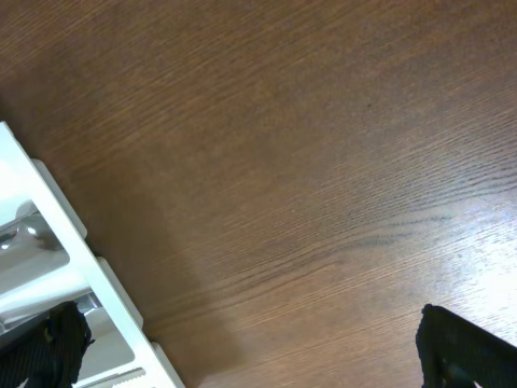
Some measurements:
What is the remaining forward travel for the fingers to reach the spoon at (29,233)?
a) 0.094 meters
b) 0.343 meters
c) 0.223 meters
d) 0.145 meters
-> c
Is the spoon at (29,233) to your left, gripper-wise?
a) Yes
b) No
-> a
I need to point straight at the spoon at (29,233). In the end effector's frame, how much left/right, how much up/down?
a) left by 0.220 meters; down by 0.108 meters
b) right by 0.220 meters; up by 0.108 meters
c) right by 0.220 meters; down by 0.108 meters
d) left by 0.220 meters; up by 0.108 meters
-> a
